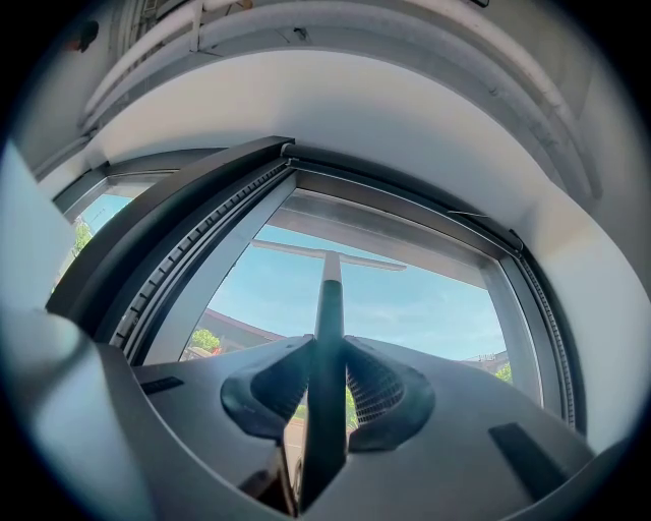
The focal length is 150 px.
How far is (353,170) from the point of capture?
0.994 ft

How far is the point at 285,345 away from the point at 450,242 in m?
0.547

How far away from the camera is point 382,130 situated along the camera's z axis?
30.9 cm

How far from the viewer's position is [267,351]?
7.9 centimetres

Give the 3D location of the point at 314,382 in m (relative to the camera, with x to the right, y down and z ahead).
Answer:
(-0.008, 0.082, 0.088)

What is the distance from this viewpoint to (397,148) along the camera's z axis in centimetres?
33.3

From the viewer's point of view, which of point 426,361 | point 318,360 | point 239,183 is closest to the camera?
point 426,361

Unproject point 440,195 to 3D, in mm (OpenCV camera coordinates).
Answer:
(275, -159, 306)

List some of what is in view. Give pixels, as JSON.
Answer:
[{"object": "blade", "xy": [328, 255]}]

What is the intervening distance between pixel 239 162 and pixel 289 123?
0.862 ft

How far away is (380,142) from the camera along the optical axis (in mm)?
333

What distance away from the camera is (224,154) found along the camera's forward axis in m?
0.206

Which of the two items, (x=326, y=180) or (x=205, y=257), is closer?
(x=205, y=257)

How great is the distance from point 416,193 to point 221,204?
1.224 ft

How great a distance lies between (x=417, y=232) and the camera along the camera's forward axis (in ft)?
1.388

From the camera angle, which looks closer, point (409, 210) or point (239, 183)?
point (239, 183)

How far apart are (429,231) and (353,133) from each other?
350 mm

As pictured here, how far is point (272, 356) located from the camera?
0.240 feet
